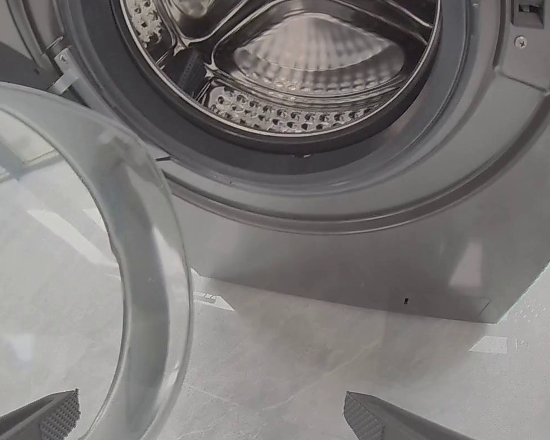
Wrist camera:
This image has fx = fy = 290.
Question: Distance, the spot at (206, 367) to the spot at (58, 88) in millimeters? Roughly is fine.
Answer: About 526mm.

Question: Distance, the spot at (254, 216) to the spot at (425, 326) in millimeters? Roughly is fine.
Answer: About 351mm.

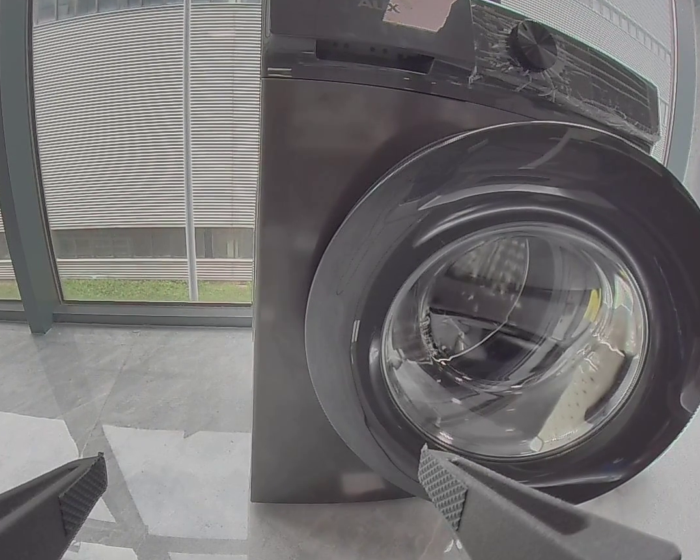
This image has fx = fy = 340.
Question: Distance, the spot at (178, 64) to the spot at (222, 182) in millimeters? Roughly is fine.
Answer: About 398mm.

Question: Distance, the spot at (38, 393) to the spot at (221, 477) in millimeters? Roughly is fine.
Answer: About 594mm.

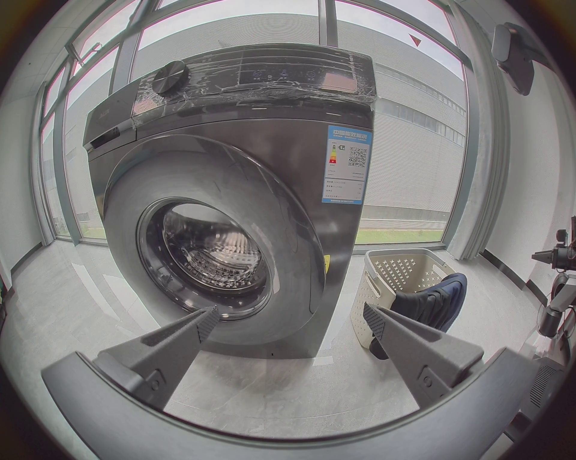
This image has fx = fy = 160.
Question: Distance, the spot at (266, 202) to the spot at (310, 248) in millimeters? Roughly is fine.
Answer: About 88mm.

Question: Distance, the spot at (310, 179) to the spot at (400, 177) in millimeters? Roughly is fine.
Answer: About 1143mm.

